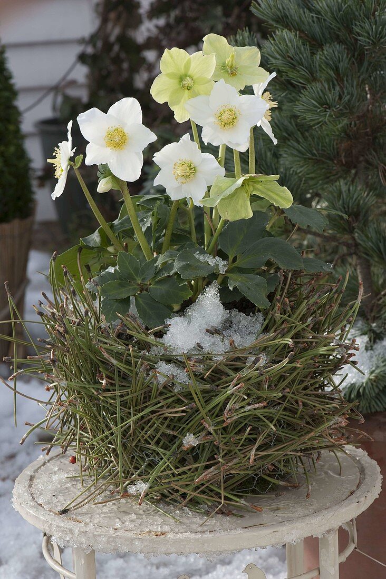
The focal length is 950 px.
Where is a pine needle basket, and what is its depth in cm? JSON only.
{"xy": [201, 414], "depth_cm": 91.7}
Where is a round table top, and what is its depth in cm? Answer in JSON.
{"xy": [193, 525], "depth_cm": 92.2}
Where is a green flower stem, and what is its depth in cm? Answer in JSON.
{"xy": [205, 209], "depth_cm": 98.3}
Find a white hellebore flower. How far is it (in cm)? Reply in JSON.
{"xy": [116, 138], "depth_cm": 92.8}
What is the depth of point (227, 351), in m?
0.929
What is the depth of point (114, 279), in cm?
97.0
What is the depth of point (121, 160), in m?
0.933
